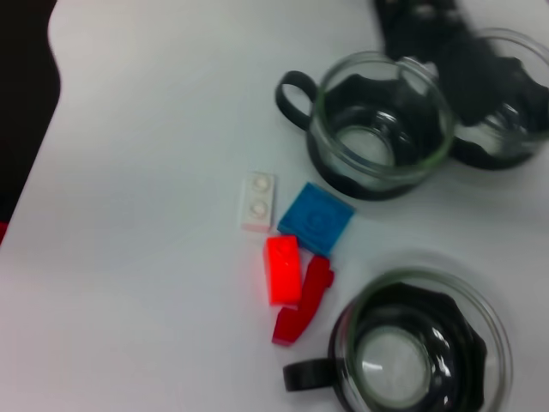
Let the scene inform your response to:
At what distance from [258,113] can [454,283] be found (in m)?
0.149

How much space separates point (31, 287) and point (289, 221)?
5.20 inches

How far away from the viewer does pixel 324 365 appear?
0.244m

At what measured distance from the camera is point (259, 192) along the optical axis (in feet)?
0.955

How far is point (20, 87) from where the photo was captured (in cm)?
30.2

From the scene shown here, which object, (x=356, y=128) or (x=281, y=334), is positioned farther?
(x=356, y=128)

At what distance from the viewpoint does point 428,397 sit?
26.0 centimetres

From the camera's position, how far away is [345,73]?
289mm

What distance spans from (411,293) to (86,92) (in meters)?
0.215

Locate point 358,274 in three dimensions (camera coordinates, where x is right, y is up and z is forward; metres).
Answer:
(0.043, -0.035, 0.282)

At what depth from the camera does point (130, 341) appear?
0.251 metres

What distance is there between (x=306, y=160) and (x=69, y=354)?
6.37 inches

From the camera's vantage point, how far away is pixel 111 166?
289mm

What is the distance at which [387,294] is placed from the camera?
262 mm

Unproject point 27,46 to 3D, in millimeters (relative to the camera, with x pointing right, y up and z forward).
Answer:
(-150, 97, 313)

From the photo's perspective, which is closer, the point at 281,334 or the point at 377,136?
the point at 281,334

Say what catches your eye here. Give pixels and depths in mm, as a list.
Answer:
- red block [283,269]: 264 mm
- white block [258,200]: 289 mm
- blue block [316,219]: 282 mm
